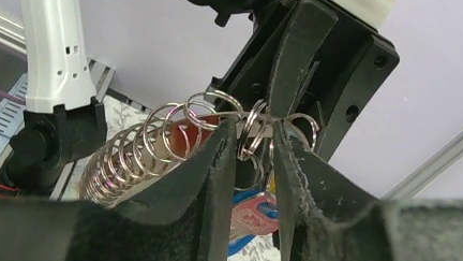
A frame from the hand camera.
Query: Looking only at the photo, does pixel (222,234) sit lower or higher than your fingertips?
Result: lower
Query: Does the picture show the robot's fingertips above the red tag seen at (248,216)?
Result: yep
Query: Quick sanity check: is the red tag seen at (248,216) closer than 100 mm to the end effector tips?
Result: yep
